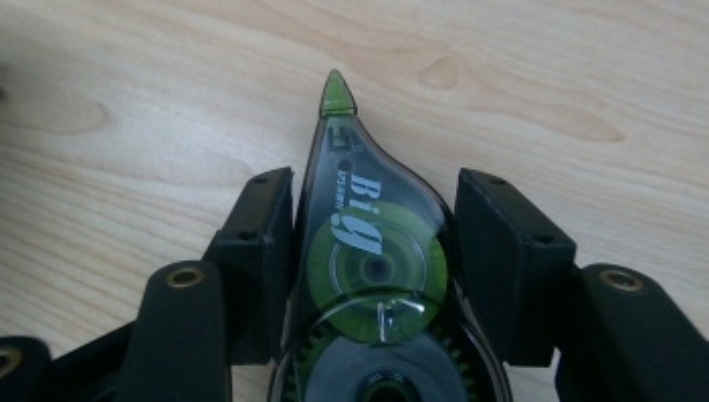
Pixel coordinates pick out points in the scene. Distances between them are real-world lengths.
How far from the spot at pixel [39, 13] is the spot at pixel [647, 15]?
21.6 cm
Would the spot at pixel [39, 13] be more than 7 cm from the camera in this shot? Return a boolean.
true
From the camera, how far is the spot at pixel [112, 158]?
12.4 cm
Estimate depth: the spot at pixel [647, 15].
16.0 cm
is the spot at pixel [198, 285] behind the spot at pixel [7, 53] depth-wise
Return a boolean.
false
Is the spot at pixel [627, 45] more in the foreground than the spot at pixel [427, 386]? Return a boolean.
false
